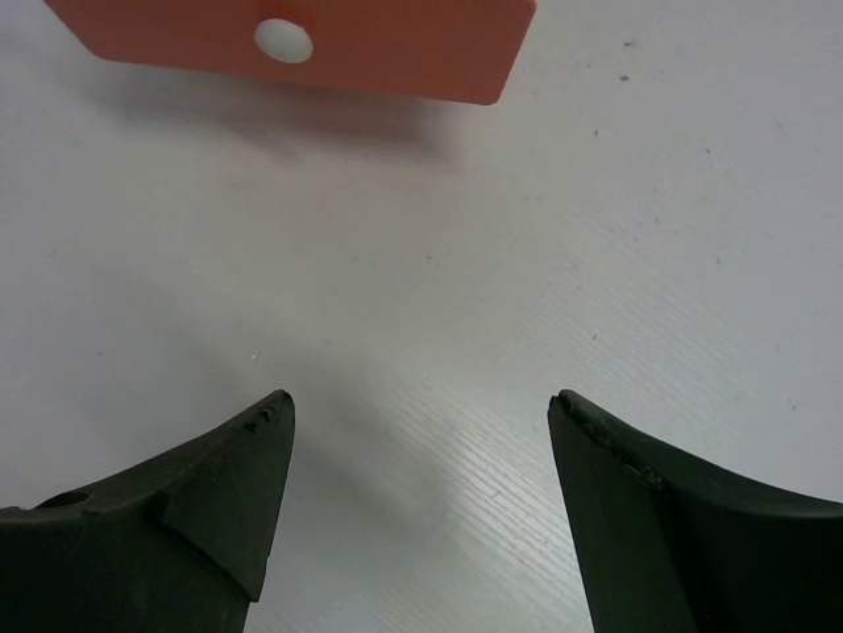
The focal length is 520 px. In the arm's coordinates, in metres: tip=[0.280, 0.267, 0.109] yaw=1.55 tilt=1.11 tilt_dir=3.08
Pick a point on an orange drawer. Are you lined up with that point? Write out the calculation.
Orange drawer: at (440, 49)
Going straight down, the gripper lands at: (404, 427)
Error right in the picture ≈ 0.009 m
Error up in the picture ≈ 0.138 m
Picture right, in the arm's axes = (cos(yaw), sin(yaw)) = (cos(1.55), sin(1.55)) = (0.021, 1.000)
Picture up, in the arm's axes = (-sin(yaw), cos(yaw)) = (-1.000, 0.021)
Move = error right · picture right + error up · picture up = 0.009 · (0.021, 1.000) + 0.138 · (-1.000, 0.021) = (-0.138, 0.012) m
Target = tip + move = (0.280, 0.267) + (-0.138, 0.012) = (0.142, 0.279) m
Distance to move = √((-0.138)² + 0.012²) = 0.139 m
Lined up (within 0.02 m)? 0.139 ≥ 0.02, so no
